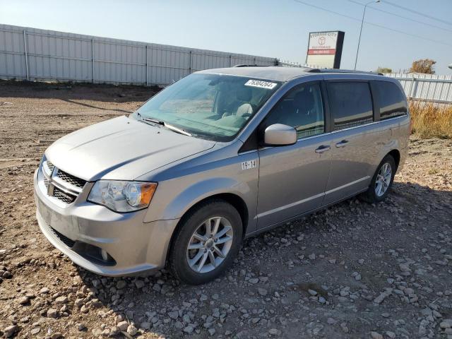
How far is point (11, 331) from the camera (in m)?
2.738
